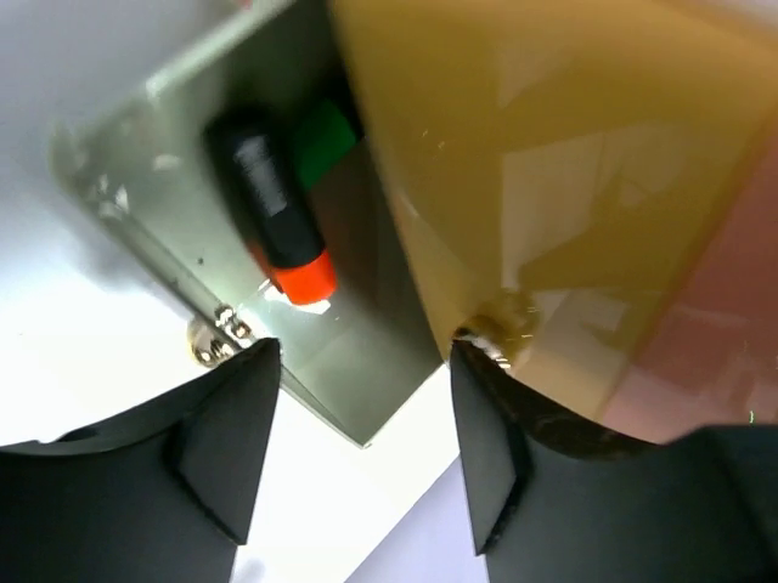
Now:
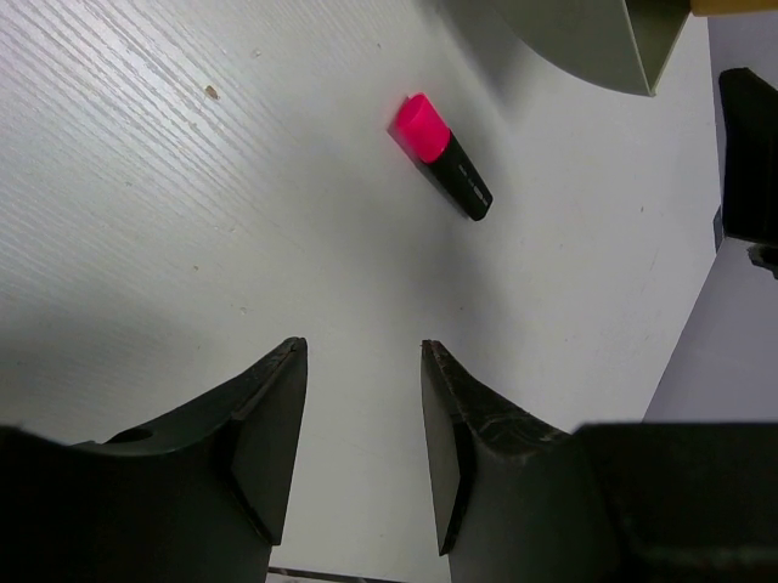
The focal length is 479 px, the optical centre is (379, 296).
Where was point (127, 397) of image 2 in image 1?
out of view
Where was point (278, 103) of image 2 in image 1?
out of view
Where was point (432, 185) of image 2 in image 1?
hidden
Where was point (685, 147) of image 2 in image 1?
hidden
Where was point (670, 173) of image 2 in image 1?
hidden
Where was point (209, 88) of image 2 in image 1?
out of view
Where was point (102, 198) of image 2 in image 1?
out of view
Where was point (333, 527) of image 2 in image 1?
out of view
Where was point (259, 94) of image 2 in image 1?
out of view
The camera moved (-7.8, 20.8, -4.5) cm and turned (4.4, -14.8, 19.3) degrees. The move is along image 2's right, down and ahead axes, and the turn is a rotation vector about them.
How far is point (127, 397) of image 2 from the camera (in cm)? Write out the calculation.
Match in image 1: out of view, so can't triangulate
Depth ≈ 21.9 cm
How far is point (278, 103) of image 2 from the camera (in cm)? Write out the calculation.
Match in image 1: out of view, so can't triangulate
Depth ≈ 23.2 cm
